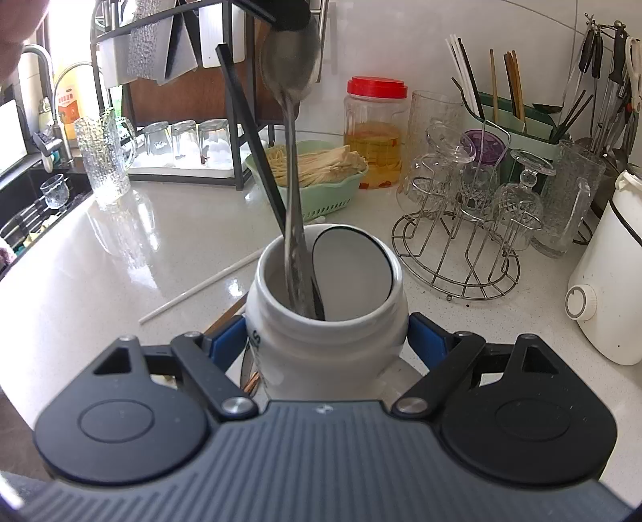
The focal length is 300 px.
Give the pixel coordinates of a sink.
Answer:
[36,209]

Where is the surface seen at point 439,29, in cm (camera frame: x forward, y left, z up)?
(35.7, -18.7, 35.3)

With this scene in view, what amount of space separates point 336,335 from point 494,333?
8.97 inches

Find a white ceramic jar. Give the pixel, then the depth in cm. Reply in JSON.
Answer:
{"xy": [280, 361], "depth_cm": 10.4}

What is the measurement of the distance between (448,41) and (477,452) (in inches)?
17.16

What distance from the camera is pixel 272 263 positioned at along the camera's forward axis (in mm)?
123

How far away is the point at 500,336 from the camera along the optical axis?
0.245 metres

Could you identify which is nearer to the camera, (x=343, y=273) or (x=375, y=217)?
(x=343, y=273)

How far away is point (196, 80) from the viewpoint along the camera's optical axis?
17.02 inches

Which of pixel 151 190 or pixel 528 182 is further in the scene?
pixel 151 190

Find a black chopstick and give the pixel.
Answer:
(249,133)

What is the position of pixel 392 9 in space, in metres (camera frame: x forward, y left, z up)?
(0.357, -0.110, 0.385)

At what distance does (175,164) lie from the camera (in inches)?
19.01

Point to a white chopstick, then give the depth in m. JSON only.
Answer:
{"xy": [199, 288], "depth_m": 0.283}

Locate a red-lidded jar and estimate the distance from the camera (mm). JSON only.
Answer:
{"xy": [375, 133], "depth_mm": 416}

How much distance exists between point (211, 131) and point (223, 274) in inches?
10.78

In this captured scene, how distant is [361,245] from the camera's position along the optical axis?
0.131m

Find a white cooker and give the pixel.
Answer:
(610, 281)

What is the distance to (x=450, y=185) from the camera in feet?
1.039

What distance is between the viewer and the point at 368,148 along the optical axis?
16.84 inches

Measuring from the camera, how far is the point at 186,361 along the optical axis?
0.070 meters

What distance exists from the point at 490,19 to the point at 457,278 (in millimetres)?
424

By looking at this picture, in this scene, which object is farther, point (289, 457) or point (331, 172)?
point (331, 172)
